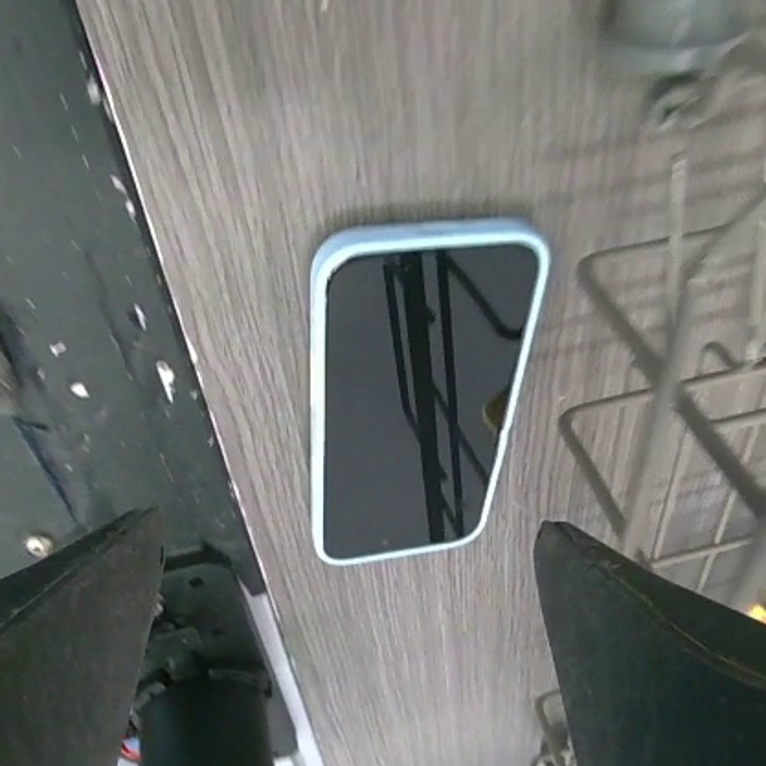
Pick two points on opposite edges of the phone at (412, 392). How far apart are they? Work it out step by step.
Real size: about 7.7 cm
Opposite edges: (311, 392), (518, 392)
Size in the image = 518 - 311 = 207 px
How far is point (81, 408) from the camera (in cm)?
24.1
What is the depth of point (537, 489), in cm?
32.2
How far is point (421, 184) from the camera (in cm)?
21.2
